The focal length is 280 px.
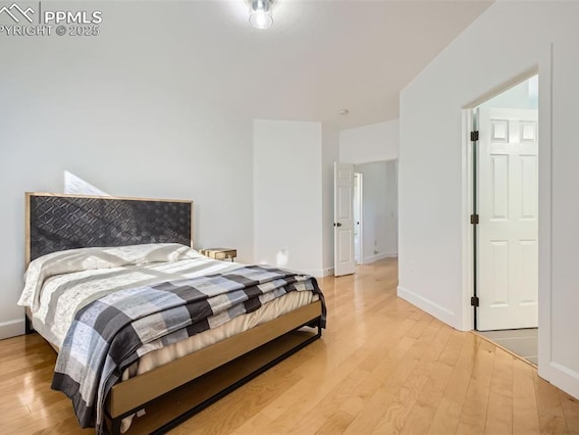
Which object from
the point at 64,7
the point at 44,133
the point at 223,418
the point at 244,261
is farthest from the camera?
the point at 244,261

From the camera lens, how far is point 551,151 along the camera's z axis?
1.61 metres

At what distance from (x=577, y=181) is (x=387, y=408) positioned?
164cm

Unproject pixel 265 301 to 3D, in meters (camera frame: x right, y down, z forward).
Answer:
(-0.16, 0.59, 1.94)

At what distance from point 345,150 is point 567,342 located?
4.14 meters

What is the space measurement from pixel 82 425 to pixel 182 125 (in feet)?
10.7

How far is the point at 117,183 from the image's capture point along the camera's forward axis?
314cm

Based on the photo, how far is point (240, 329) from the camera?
1.78 meters

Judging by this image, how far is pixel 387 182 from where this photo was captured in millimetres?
7091

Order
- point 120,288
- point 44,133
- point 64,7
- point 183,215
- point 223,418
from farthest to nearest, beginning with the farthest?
1. point 183,215
2. point 44,133
3. point 64,7
4. point 120,288
5. point 223,418

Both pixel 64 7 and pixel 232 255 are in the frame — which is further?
pixel 232 255

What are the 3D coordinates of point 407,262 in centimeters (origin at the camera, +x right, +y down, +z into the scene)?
(145, 56, 331)

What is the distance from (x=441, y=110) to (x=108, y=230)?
11.8 feet

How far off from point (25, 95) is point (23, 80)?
5.2 inches

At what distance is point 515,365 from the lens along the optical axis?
6.09 ft

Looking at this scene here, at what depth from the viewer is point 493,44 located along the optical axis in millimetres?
2042

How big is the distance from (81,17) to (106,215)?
1.76 metres

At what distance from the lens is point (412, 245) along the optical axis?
3185mm

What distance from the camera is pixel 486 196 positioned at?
2393 mm

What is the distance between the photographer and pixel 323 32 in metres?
2.38

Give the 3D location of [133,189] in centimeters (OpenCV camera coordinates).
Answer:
(-180, -32, 325)

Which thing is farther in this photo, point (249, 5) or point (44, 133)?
point (44, 133)
